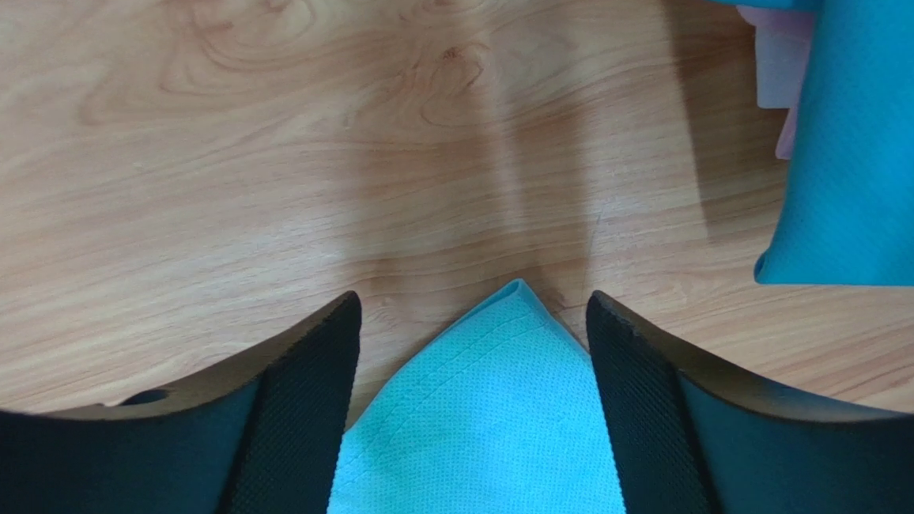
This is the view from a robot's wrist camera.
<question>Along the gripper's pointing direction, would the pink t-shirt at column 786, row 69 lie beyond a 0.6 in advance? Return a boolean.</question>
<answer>true</answer>
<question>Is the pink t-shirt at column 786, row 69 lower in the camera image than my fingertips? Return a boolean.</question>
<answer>false</answer>
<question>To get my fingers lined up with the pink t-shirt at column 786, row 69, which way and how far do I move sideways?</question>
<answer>3.1 in right</answer>
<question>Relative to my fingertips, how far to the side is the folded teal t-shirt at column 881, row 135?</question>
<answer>3.0 in right</answer>
